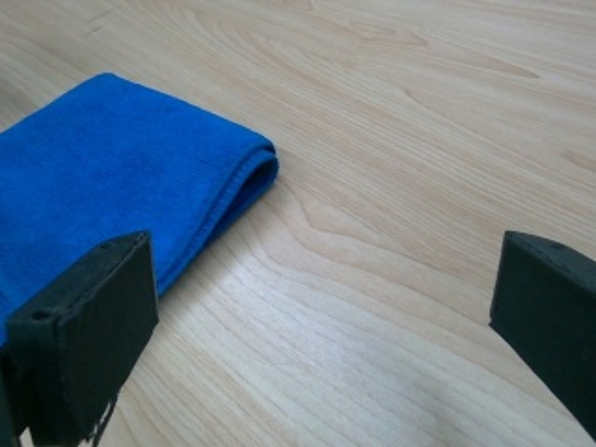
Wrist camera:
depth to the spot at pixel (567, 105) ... 0.218 meters.
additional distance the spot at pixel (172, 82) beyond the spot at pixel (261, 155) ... 0.091 meters.
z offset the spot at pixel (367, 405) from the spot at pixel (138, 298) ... 0.058 meters.
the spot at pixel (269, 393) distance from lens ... 0.147 meters.
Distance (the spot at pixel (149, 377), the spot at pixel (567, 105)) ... 0.244 meters.
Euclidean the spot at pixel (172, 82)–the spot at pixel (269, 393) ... 0.219 meters.
